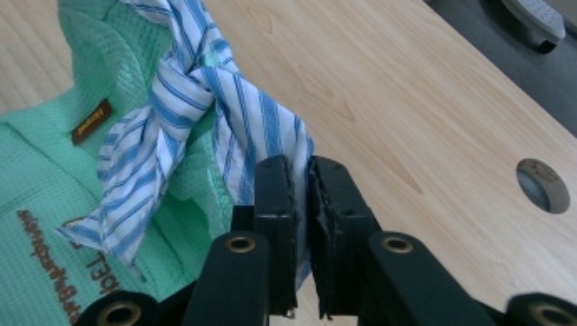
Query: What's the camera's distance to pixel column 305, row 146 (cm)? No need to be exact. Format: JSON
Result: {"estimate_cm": 10}
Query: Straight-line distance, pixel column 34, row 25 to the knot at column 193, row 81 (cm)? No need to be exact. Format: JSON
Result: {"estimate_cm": 21}
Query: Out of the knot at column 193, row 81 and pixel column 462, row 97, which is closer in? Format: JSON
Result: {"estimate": "knot at column 193, row 81"}
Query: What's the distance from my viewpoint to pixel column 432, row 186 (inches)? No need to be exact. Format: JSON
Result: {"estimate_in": 10}
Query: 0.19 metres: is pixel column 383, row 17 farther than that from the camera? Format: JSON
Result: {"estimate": true}
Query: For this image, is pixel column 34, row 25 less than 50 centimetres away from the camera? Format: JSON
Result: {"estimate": true}
